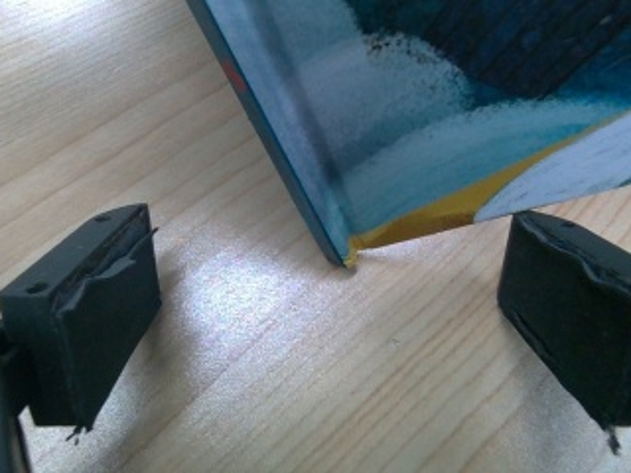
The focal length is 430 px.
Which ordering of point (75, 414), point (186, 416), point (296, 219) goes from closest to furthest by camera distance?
1. point (75, 414)
2. point (186, 416)
3. point (296, 219)

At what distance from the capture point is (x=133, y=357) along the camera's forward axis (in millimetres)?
92

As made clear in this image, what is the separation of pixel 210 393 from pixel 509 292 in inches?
2.66

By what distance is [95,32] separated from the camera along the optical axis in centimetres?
13.0

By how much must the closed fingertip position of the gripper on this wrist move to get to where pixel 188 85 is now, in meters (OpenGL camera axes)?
(-0.044, 0.051, -0.010)

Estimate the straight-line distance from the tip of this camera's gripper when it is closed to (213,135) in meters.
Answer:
0.049

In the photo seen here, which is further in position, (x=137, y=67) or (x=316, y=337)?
(x=137, y=67)

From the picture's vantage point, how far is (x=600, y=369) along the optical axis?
0.229 ft

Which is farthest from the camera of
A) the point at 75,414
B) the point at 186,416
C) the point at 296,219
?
the point at 296,219

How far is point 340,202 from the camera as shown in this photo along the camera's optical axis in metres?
0.098

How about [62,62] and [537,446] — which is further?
[62,62]

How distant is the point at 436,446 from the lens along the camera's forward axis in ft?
0.291

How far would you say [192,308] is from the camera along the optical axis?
9.7 centimetres

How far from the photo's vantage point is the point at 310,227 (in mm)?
99

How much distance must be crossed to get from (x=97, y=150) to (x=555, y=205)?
4.81 inches

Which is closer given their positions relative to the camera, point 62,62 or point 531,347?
point 531,347

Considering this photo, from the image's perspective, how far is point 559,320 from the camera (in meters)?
0.077

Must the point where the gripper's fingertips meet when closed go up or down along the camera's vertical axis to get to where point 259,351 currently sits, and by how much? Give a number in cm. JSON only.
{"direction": "down", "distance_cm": 1.9}

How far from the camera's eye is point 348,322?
0.322 feet

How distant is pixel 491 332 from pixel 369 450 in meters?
0.038

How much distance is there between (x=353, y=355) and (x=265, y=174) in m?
0.051

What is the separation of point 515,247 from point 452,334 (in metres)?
0.025

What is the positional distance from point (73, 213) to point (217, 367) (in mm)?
54

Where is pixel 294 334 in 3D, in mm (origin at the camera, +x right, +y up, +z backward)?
(-5, -22, -96)

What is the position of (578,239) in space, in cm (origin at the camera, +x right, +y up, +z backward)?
(4.8, -0.1, -7.9)

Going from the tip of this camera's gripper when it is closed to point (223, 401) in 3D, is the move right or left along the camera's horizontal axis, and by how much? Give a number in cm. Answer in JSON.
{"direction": "left", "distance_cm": 2.6}

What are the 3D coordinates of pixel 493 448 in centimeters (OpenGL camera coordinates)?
(3.7, -4.4, -8.9)
